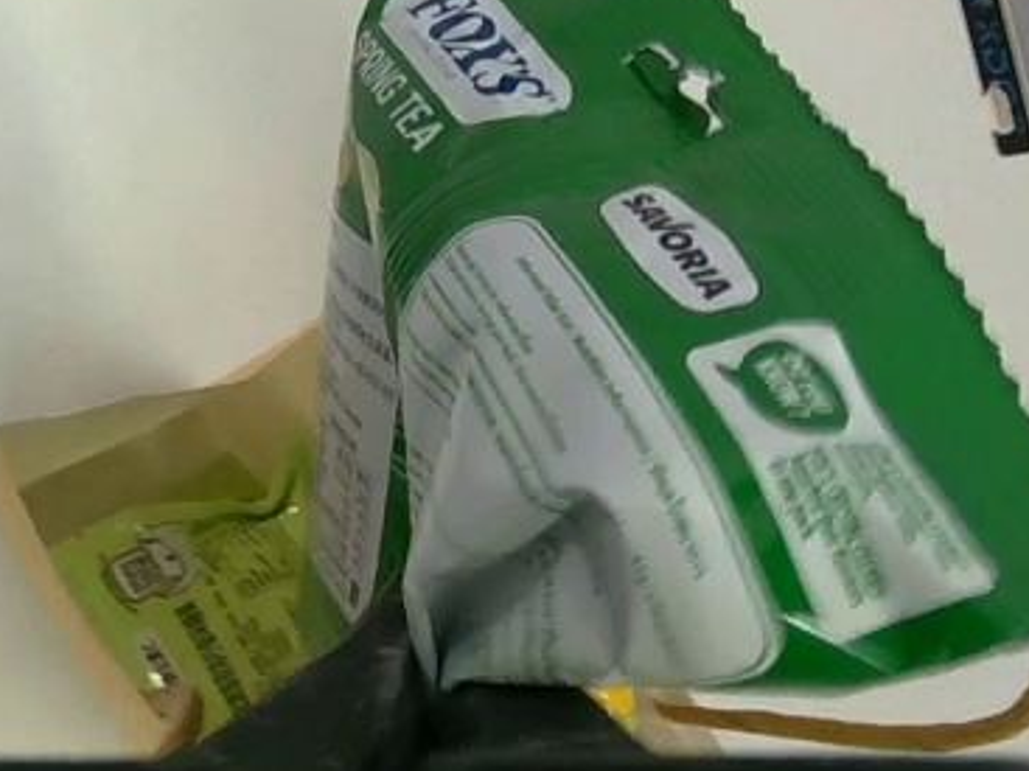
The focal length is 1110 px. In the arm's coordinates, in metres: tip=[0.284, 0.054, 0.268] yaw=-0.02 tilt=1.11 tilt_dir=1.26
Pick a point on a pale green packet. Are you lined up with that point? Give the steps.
Pale green packet: at (186, 584)
Spot straight below the gripper: (458, 585)
Offset right in the picture ≈ 0.015 m (measured in the arm's xy plane; from this camera angle, the point appears left of the landing spot)
Offset up in the picture ≈ 0.006 m
Picture right, in the arm's axes = (cos(yaw), sin(yaw)) = (cos(-0.02), sin(-0.02)) = (1.000, -0.020)
Picture up, in the arm's axes = (-sin(yaw), cos(yaw)) = (0.020, 1.000)
Move = offset right · picture right + offset up · picture up = 0.015 · (1.000, -0.020) + 0.006 · (0.020, 1.000) = (0.015, 0.006) m
Goal = tip + move = (0.284, 0.054) + (0.015, 0.006) = (0.299, 0.060) m
Length of the move = √(0.015² + 0.006²) = 0.016 m
Lined up (within 0.02 m)? 0.016 < 0.02, so yes
